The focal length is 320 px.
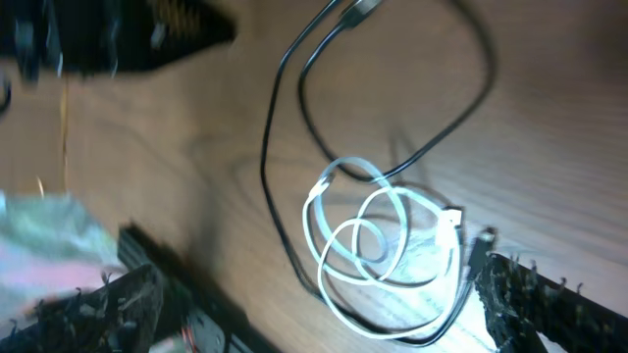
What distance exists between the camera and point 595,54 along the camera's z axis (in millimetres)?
171

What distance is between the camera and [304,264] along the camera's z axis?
30.7 centimetres

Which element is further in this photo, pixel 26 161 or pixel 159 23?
pixel 26 161

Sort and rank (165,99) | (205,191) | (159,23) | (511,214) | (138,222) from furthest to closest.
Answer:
1. (138,222)
2. (165,99)
3. (205,191)
4. (511,214)
5. (159,23)

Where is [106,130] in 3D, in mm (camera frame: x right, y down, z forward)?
(-375, -80, 579)

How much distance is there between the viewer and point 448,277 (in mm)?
225

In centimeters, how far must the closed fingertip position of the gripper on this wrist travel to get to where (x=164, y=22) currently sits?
16.0

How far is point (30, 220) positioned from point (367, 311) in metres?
0.843

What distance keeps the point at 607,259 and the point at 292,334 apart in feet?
0.862

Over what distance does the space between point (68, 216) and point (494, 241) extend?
0.937 metres

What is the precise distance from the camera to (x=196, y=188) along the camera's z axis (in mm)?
412

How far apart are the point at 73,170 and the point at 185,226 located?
0.463m

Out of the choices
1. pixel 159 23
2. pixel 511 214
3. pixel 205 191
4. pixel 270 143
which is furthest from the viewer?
pixel 205 191

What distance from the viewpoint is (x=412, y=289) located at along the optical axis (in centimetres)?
24.1

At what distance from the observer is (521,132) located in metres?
0.193

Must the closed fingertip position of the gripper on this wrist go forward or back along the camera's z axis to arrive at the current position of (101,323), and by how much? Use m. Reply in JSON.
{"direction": "back", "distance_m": 0.025}

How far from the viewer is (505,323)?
83 mm

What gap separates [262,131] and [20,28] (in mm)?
201

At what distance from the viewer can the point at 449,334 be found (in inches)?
8.94

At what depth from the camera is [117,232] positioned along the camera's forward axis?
0.580 m

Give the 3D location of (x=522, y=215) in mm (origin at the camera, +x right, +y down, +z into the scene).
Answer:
(131, 25, 196)

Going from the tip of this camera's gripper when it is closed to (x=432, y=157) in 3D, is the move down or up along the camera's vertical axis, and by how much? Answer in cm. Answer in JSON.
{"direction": "up", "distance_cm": 4.7}

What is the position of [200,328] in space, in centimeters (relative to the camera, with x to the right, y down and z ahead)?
(-13.0, 18.2, 37.3)

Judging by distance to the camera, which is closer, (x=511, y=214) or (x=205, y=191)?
(x=511, y=214)

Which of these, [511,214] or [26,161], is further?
[26,161]

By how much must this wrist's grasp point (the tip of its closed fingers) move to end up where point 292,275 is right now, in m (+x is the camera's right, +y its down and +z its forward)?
(-0.018, 0.065, 0.223)

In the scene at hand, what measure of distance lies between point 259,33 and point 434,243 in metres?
0.259
